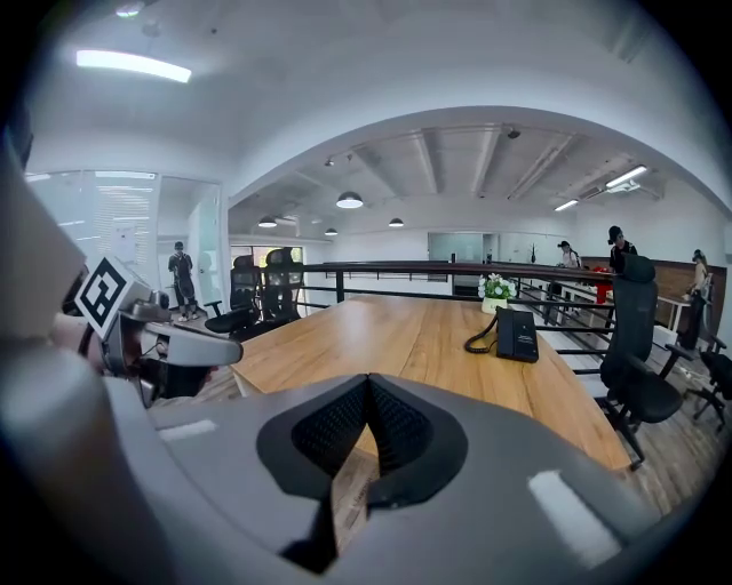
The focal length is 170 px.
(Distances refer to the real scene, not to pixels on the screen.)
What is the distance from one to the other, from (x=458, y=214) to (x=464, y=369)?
526.1cm

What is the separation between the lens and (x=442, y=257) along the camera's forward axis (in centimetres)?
511.2

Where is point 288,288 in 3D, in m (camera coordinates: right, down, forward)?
(-0.637, -0.015, 1.337)

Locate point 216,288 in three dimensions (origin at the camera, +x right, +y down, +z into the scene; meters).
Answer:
(-1.954, -0.024, 1.835)

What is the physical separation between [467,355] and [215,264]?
266.4 cm

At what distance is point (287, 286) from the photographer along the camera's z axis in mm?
1336

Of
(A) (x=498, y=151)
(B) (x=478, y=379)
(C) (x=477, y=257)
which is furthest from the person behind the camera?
(C) (x=477, y=257)

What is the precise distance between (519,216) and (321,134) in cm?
523.1

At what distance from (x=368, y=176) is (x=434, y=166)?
1.443 m

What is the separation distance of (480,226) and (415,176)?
7.745 ft

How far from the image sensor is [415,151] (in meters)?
2.628

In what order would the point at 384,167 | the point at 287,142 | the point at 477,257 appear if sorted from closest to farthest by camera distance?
the point at 287,142
the point at 384,167
the point at 477,257

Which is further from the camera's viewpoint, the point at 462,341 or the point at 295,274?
the point at 295,274

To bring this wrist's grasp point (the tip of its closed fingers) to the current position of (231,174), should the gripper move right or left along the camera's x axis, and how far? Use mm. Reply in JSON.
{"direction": "left", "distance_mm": 1738}

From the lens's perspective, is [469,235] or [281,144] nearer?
[281,144]

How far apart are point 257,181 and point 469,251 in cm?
529.6

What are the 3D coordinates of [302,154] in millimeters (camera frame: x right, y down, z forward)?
(-554, -1165, 1211)

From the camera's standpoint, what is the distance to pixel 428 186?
13.231 feet

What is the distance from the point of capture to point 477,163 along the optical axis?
2760 millimetres

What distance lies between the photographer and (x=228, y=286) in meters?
1.863

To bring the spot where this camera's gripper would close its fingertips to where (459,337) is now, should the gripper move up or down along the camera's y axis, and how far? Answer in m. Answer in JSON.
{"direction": "down", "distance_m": 0.132}

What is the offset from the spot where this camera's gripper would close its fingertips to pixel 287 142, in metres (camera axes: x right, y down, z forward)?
(-0.742, -1.453, 1.143)

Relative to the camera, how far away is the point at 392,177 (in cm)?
362.1

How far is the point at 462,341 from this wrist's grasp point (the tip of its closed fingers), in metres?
0.621

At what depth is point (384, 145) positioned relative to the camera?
2449mm

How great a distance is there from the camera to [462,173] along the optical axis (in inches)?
126.19

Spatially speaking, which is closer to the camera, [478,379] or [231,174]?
[478,379]
